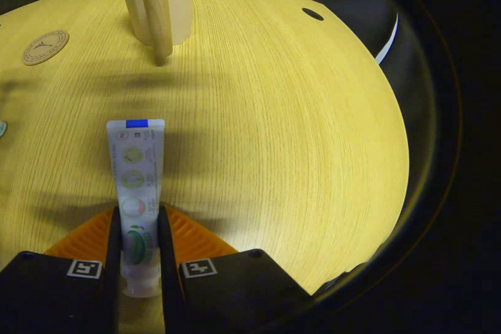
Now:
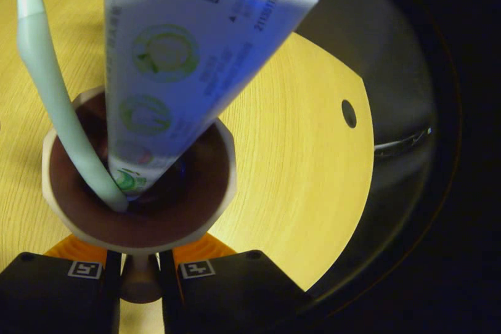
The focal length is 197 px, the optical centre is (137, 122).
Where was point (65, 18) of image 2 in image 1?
out of view
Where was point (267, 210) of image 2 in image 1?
[274, 44]
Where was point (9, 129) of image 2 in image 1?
[82, 34]
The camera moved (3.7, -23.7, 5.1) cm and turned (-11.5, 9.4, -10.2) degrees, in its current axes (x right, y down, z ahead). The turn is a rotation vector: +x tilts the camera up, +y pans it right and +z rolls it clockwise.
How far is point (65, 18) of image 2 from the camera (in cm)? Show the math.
Same point in image 1: out of view, so can't triangulate
Depth ≈ 22.0 cm
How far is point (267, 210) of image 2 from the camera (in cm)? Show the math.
Same point in image 1: (274, 44)
Lens distortion: too large to triangulate
Depth ≈ 15.8 cm
